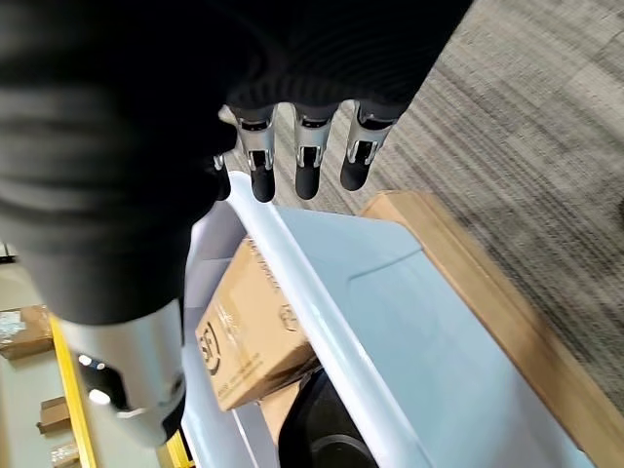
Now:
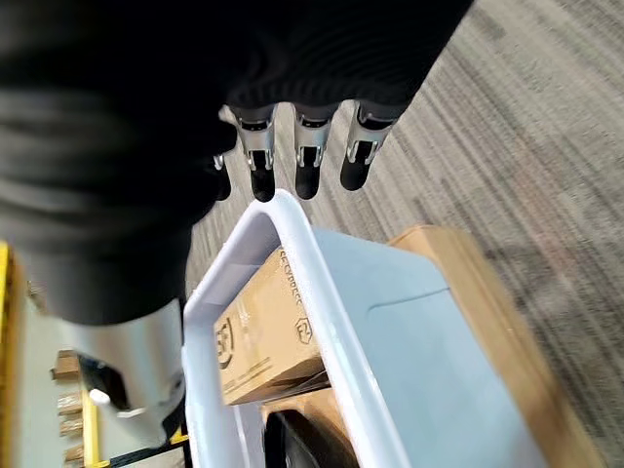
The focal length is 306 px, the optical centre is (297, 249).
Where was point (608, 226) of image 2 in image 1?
[558, 159]
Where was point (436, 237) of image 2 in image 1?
[401, 201]
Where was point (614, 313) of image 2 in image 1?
[580, 240]
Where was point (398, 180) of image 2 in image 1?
hidden
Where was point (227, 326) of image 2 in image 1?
[209, 330]
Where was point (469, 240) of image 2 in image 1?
[433, 199]
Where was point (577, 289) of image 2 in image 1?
[542, 225]
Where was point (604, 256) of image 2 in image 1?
[561, 188]
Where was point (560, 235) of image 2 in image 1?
[516, 177]
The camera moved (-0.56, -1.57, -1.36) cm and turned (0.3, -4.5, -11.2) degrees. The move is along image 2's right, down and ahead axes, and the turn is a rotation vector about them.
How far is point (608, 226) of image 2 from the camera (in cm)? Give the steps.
Match in image 1: (558, 159)
Lens distortion: small
Corrected for the turn = (558, 159) rotated by (-0.3, 4.5, 11.2) degrees = (616, 213)
Parallax in y = 213 - 226 = -13 px
Pixels from centre = 213 - 249 = -36 px
Depth = (focal length * move down - pixels from centre * move ahead) / parallax = (306 * (-1.57) - (-36) * (-1.36)) / (-13) = (-480.42 - 48.96) / (-13) = -529.38 / (-13) = 40.7 cm
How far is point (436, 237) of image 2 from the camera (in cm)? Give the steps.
Match in image 1: (401, 201)
Lens distortion: small
Corrected for the turn = (401, 201) rotated by (-0.3, 4.5, 11.2) degrees = (436, 225)
Parallax in y = 225 - 237 = -12 px
Pixels from centre = 225 - 249 = -24 px
Depth = (focal length * move down - pixels from centre * move ahead) / parallax = (306 * (-1.57) - (-24) * (-1.36)) / (-12) = (-480.42 - 32.64) / (-12) = -513.06 / (-12) = 42.8 cm
